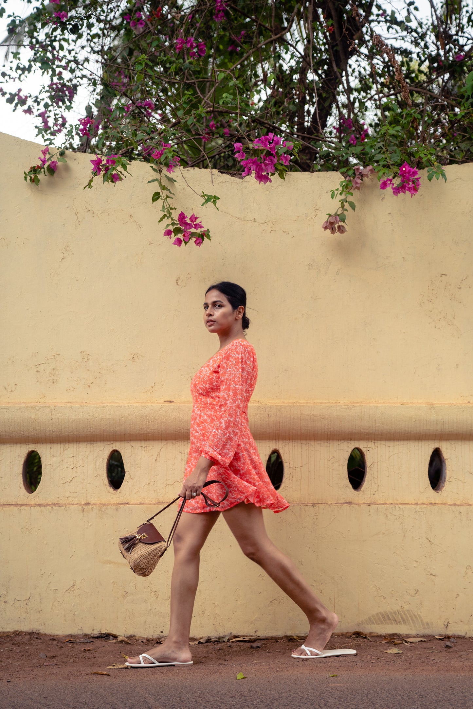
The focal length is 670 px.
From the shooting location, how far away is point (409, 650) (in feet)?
10.8

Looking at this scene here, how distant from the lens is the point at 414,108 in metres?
4.18

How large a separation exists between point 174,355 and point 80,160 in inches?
47.9

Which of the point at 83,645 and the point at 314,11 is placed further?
the point at 314,11

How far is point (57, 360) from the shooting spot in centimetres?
367

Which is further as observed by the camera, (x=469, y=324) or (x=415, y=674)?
(x=469, y=324)

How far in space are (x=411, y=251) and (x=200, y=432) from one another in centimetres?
163

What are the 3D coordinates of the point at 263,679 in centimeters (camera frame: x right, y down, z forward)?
(11, 135, 277)

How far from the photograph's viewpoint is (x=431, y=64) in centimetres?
462

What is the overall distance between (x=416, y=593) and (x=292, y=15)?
3.74m

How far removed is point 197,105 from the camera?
4539 mm

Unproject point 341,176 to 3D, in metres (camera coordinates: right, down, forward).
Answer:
(0.59, -1.00, 3.77)

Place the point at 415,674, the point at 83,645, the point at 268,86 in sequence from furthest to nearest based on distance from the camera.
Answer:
the point at 268,86, the point at 83,645, the point at 415,674

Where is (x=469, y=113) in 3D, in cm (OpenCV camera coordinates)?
(140, -146, 402)

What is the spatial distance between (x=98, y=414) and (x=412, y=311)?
71.6 inches

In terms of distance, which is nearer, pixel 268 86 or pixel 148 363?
pixel 148 363

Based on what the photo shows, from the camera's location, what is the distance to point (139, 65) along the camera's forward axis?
4.09 meters

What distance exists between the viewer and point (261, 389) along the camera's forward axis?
3.68 meters

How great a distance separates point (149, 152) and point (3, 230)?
924 mm

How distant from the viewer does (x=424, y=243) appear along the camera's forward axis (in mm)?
3740

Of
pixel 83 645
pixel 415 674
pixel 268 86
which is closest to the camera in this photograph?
pixel 415 674

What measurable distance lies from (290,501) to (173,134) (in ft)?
7.05

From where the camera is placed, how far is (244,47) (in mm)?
4766
